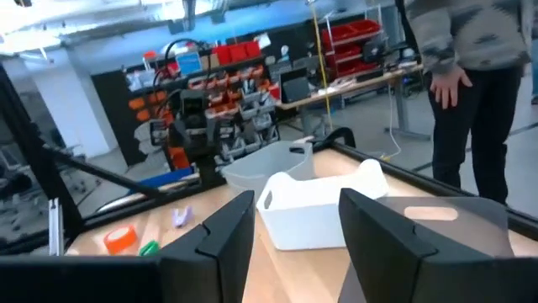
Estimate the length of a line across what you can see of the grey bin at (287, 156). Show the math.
Physical size: about 20.6 cm
Opposite edges: (229, 186), (312, 153)
Size in pixels = sqrt((312 - 229)^2 + (186 - 153)^2) = 89 px
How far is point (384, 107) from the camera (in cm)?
466.7
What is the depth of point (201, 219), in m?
0.611
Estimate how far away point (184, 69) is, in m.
2.264
